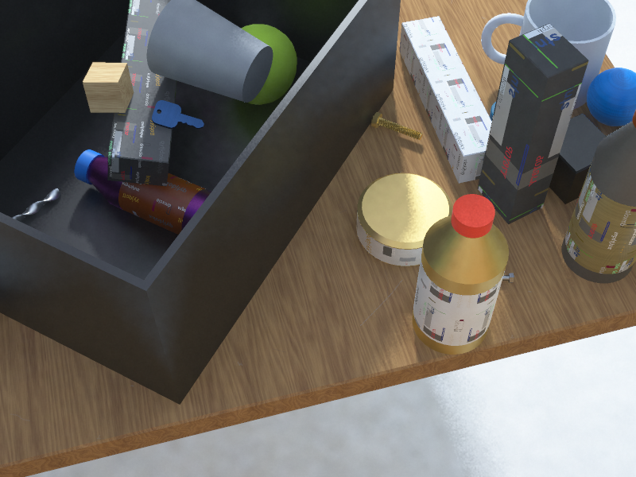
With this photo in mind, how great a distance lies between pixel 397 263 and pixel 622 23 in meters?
1.70

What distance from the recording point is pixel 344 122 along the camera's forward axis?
83.7 centimetres

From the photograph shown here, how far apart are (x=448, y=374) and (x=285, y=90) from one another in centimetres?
93.4

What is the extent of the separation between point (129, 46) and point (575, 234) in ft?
1.41

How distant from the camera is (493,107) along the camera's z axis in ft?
2.85

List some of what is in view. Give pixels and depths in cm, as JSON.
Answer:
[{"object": "ball", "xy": [613, 96], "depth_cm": 86.8}]

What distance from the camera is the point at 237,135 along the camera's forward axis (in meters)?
0.90

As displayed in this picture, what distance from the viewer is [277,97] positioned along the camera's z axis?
2.956 feet

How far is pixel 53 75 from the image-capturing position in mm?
908

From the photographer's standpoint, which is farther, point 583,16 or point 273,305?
point 583,16

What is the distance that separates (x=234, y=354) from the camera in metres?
0.76

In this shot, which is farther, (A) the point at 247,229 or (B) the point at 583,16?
(B) the point at 583,16

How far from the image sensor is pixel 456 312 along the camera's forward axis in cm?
70.6

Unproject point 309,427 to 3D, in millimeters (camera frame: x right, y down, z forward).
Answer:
(-15, 338, 1638)

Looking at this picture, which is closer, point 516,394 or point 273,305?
point 273,305

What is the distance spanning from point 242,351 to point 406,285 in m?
0.16

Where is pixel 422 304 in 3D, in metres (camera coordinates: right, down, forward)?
(0.084, 0.053, 0.731)

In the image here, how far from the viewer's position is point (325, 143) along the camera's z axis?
812mm
